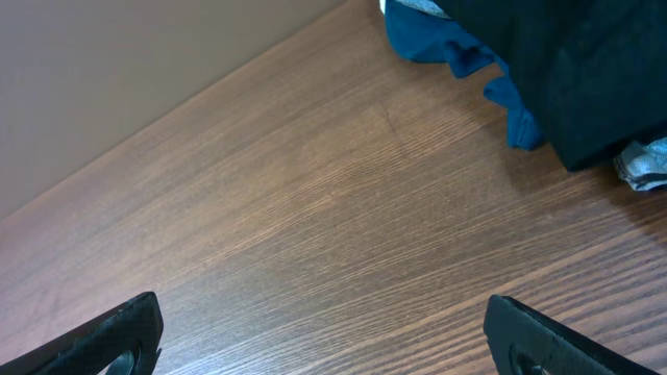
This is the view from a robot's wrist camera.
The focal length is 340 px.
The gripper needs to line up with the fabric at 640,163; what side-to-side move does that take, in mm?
165 millimetres to the right, approximately.
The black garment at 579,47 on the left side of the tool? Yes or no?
no
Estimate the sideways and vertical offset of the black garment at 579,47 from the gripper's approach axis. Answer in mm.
Go 142 millimetres to the right and 64 millimetres up.
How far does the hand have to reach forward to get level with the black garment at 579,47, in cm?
Around 13.6 centimetres to go.
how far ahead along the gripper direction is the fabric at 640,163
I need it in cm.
Close to 9.8 centimetres.
